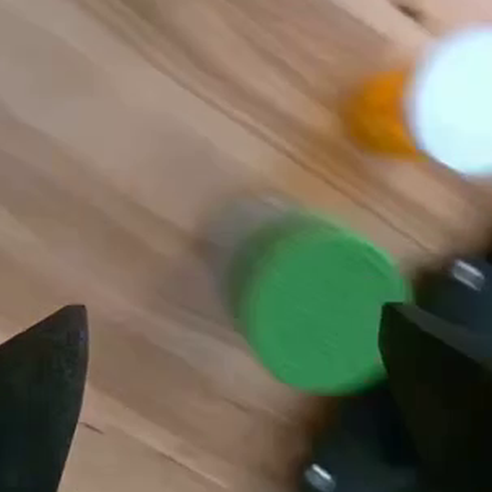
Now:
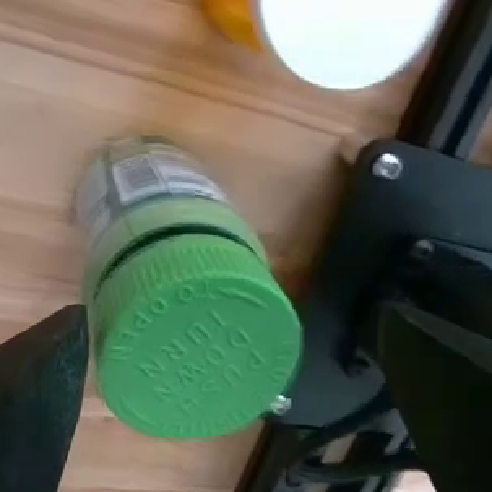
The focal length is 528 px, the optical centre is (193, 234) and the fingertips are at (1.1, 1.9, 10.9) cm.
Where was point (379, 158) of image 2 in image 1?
[455, 263]
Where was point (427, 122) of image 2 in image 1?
out of view
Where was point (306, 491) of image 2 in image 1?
out of view
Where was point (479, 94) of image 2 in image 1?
out of view
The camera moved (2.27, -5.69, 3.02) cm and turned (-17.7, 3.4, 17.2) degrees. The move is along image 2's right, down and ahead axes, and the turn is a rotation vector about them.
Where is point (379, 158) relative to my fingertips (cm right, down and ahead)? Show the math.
In image 1: (455, 263)
Lens distortion: small
Corrected for the turn = (455, 263) rotated by (17.7, -3.4, -17.2) degrees = (402, 23)
Parallax in y = 23 - 158 = -135 px
Pixels from centre = 23 - 234 = -211 px
Depth = (focal length * move down - pixels from centre * move ahead) / parallax = (528 * (-5.69) - (-211) * 3.02) / (-135) = (-3004.32 - (-637.22)) / (-135) = -2367.1 / (-135) = 17.5 cm
Right of the camera = (x - centre x) * depth / focal length = (379 - 193) * 17.5 / 528 = 6.2 cm
Down from the camera = (y - centre y) * depth / focal length = (158 - 234) * 17.5 / 528 = -2.5 cm
Offset = (right, down, depth) - fingertips = (6.2, -2.5, 17.5) - (1.1, 1.9, 10.9) = (5.1, -4.4, 6.6) cm
Would the fingertips close on that exact spot? no
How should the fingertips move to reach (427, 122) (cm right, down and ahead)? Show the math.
In image 1: out of view, so can't triangulate
Depth ≈ 19.1 cm
Right of the camera = (x - centre x) * depth / focal length = (427 - 193) * 19.1 / 528 = 8.5 cm
Down from the camera = (y - centre y) * depth / focal length = (122 - 234) * 19.1 / 528 = -4.1 cm
Offset = (right, down, depth) - fingertips = (8.5, -4.1, 19.1) - (1.1, 1.9, 10.9) = (7.4, -6.0, 8.2) cm
Would the fingertips close on that exact spot? no
